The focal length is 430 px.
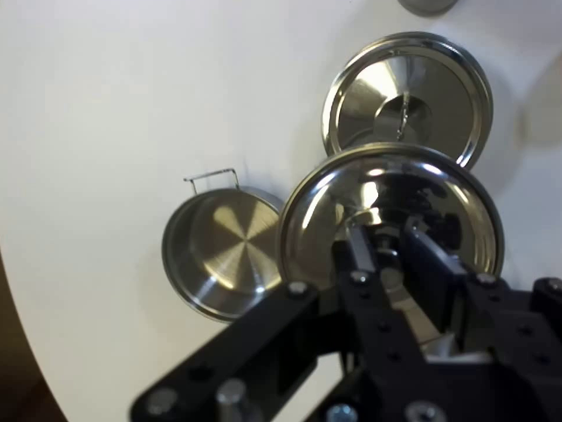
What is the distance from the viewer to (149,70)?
0.313 m

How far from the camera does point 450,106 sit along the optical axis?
24.4cm

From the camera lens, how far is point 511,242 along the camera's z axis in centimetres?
28.9

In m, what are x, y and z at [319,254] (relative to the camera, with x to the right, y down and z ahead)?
(0.017, 0.020, 0.191)

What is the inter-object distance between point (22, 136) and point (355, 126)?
0.265 metres

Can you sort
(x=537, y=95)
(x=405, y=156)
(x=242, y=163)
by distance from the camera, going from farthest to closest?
1. (x=242, y=163)
2. (x=537, y=95)
3. (x=405, y=156)

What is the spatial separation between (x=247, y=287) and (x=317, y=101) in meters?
0.149

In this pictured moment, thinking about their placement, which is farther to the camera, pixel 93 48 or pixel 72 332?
pixel 72 332

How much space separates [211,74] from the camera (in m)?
0.303

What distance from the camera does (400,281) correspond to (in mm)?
172

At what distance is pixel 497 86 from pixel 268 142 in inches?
6.07

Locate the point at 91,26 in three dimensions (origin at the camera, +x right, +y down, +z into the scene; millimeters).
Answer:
(-134, -130, 314)

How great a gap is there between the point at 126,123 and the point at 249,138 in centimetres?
9.5

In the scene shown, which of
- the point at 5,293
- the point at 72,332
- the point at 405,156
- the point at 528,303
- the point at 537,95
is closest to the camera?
the point at 528,303

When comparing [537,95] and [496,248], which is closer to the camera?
[496,248]

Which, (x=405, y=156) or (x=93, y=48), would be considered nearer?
(x=405, y=156)

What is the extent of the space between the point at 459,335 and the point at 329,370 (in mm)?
249

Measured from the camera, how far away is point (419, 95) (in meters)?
0.247

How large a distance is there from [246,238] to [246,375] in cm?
23.9

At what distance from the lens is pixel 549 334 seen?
3.63 inches

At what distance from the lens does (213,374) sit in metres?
0.090

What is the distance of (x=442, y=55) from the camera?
0.240 m

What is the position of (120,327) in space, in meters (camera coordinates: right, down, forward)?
(-0.140, 0.102, 0.385)
